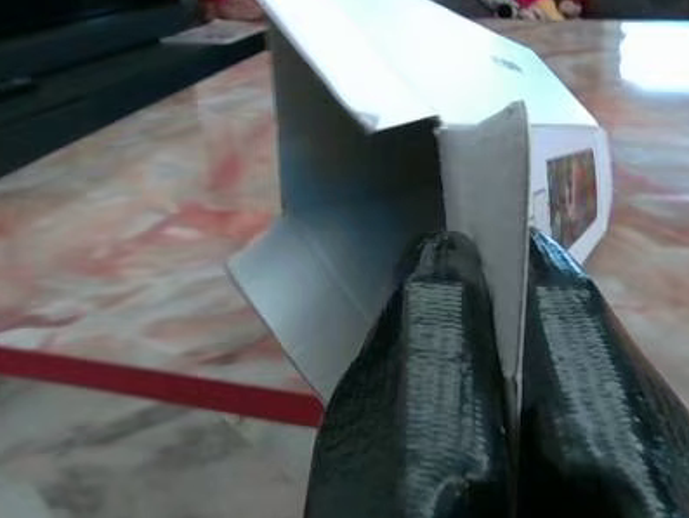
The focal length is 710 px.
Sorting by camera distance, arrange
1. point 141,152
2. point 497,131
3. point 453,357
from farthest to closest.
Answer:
point 141,152 > point 497,131 > point 453,357

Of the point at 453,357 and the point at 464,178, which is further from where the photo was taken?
the point at 464,178

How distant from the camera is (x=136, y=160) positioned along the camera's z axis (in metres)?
0.553

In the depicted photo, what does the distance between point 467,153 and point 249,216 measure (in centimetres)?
35.0

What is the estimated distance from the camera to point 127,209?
466 millimetres

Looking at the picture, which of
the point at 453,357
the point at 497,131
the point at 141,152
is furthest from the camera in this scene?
the point at 141,152

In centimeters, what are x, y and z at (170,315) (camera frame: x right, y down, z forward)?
(-8.0, 2.6, 34.2)

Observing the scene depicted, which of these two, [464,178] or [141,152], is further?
[141,152]

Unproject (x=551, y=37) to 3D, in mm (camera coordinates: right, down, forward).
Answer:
(267, -287, 863)

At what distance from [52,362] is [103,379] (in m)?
0.026

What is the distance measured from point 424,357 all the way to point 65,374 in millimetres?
288

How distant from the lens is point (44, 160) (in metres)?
0.572

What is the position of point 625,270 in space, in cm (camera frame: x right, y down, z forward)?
(14.0, 0.6, 33.7)

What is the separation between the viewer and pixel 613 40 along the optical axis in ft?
2.728

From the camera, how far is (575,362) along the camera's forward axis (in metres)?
0.064

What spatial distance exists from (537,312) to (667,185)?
1.355 feet

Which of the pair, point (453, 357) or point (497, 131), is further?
point (497, 131)

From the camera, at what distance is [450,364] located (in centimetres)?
6.4

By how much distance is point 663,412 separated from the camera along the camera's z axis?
61 millimetres

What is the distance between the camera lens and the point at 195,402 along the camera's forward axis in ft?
0.972

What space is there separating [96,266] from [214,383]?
0.140 meters

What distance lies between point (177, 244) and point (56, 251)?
69 mm

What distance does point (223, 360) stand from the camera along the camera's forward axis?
30.3 cm
